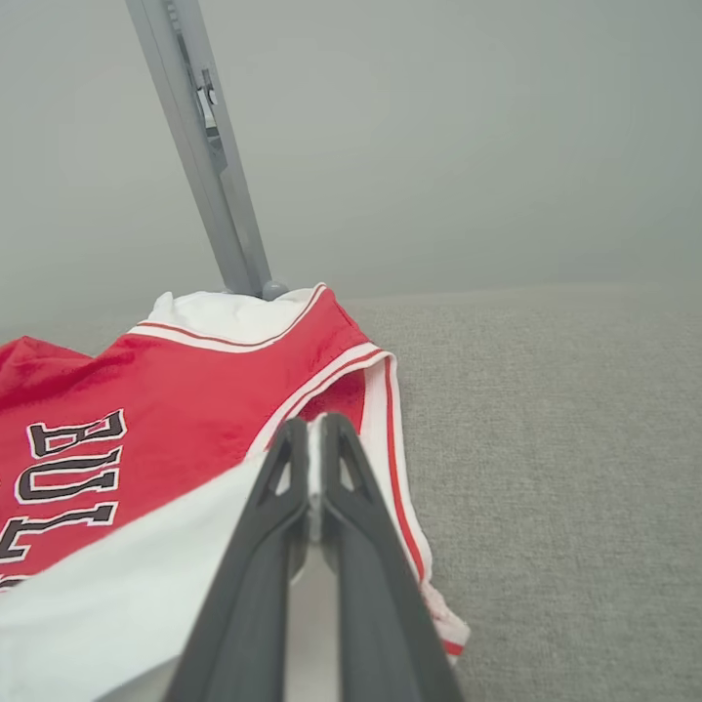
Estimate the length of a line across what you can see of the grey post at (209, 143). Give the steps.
Actual size ≈ 7.3 cm
Endpoints: (179, 154), (234, 135)
Size in the image = √((234 − 179)² + (154 − 135)²) = 58 px
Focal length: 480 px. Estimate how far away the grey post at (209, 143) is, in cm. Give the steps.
Depth = focal length × actual size ÷ size in the image = 480 × 7.3 ÷ 58 = 60.4 cm
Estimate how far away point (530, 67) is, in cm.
45.8
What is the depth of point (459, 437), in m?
0.234
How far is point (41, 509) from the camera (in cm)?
23.4
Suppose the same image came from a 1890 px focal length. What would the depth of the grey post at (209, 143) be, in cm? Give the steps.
Depth = focal length × actual size ÷ size in the image = 1890 × 7.3 ÷ 58 = 237.9 cm
